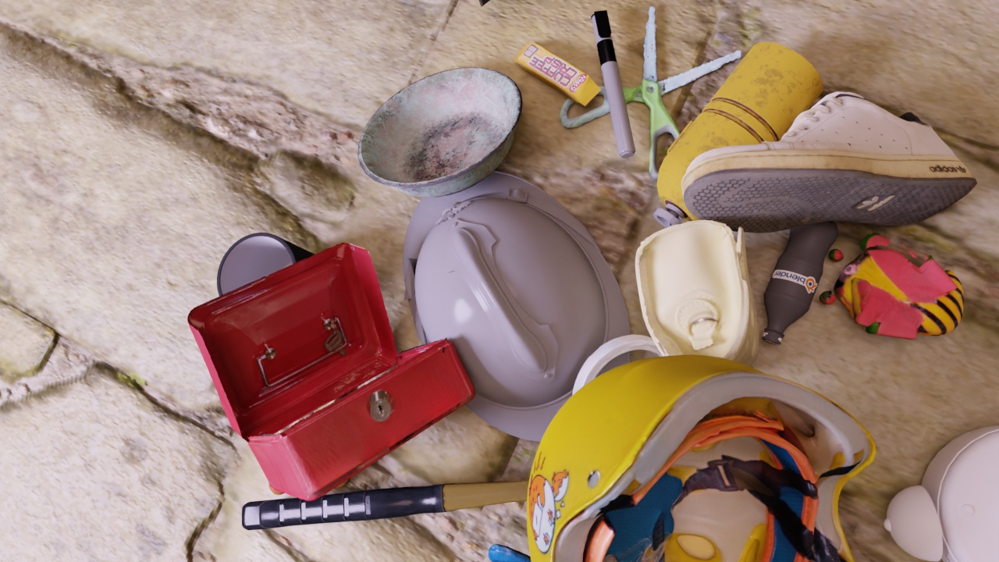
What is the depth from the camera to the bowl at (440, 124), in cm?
65.6
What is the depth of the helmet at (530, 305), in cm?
60.0
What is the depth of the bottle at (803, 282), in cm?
58.4
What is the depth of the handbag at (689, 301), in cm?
55.6
